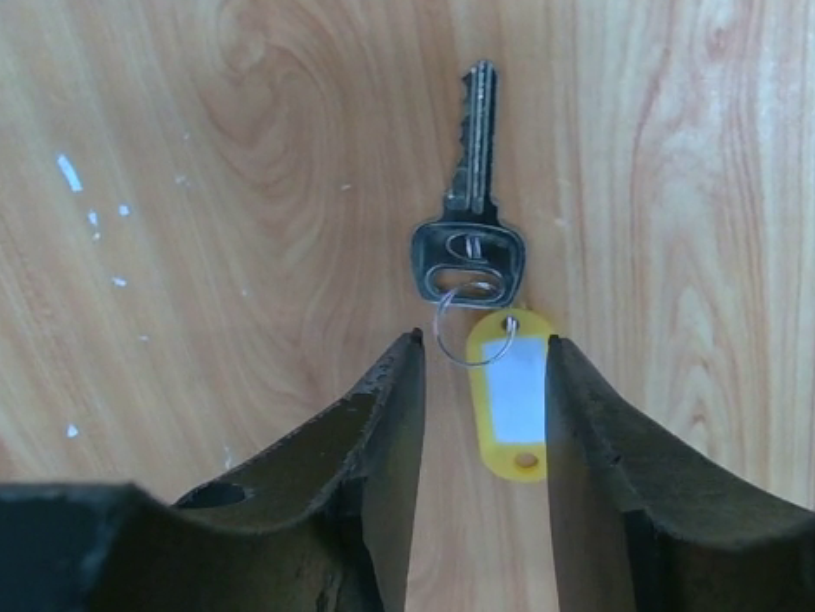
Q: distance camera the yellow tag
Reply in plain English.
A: I'd say 18 centimeters.
